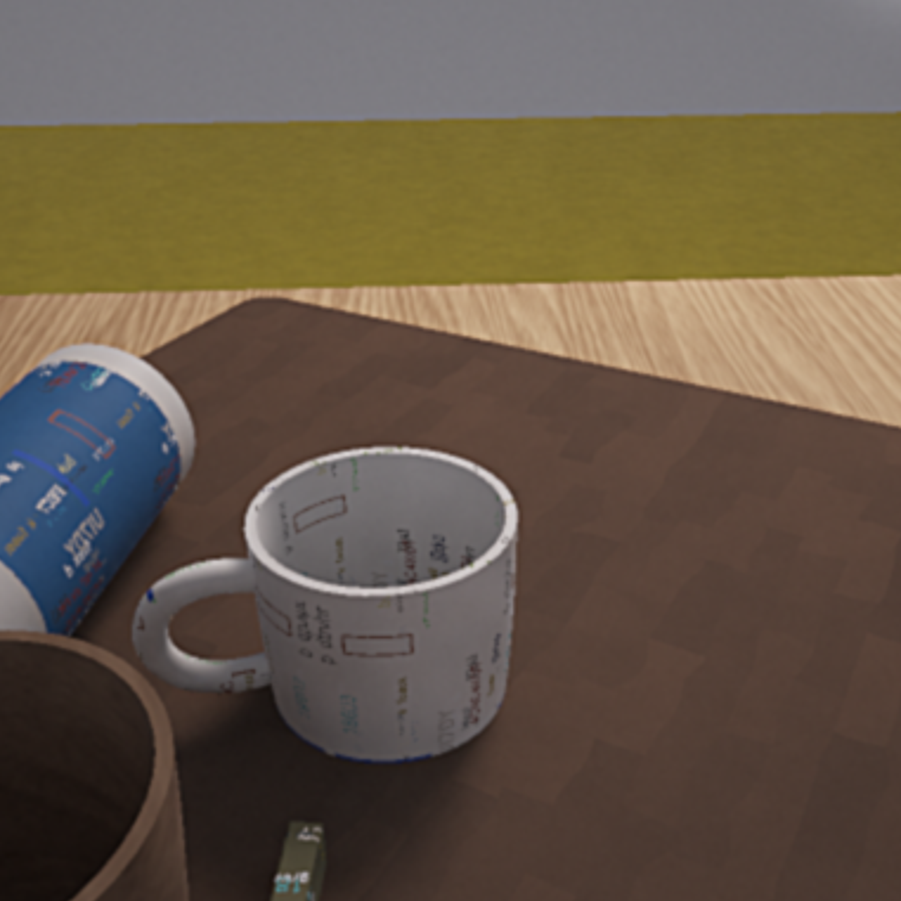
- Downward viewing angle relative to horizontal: 29°
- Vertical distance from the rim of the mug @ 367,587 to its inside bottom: 57 millimetres
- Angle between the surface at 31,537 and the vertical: 37°
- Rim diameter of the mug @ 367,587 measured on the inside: 74 millimetres
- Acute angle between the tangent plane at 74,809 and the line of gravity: 6°
